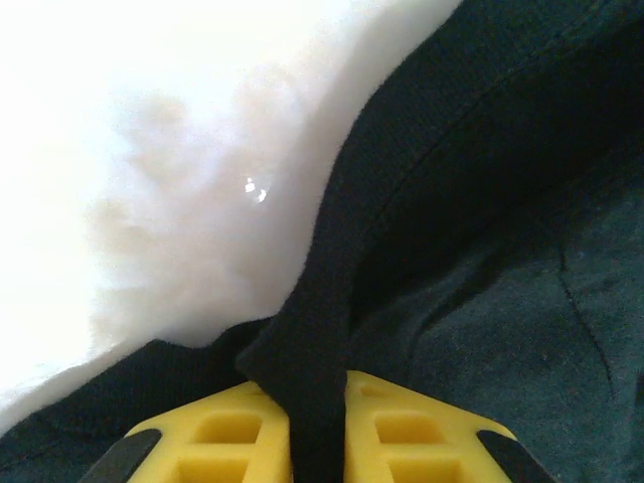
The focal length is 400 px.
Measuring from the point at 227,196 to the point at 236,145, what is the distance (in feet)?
0.03

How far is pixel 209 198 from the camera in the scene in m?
0.08

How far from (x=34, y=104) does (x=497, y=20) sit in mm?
88

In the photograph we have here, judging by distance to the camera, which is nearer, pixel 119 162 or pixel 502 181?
pixel 119 162

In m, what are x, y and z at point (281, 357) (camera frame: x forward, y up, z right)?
(0.069, -0.020, -0.006)

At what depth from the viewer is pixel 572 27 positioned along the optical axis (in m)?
0.09

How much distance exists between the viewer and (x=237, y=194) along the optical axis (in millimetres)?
80

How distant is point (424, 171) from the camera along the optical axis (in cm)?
8.7

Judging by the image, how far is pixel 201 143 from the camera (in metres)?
0.07

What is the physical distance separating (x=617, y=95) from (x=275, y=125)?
8.7 centimetres

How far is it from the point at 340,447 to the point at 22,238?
0.225 feet

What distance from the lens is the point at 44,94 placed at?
6.6 centimetres

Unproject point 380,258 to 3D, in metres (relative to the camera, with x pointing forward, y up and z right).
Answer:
(0.093, -0.003, 0.015)

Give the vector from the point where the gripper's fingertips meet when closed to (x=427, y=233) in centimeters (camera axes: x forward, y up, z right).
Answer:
(0.2, 3.7, 2.6)

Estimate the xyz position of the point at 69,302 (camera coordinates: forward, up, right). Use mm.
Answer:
(77, -11, -48)

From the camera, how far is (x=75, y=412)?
81 mm

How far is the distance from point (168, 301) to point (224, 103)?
0.04 meters

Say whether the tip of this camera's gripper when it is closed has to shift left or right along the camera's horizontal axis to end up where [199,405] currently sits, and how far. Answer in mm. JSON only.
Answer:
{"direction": "left", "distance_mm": 22}

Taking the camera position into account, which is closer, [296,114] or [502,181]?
[296,114]

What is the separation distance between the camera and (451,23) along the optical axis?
0.261 feet

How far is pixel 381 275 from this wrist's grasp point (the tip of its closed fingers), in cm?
3.1

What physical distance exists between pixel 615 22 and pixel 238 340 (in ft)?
0.36

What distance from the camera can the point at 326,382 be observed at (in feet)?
0.22
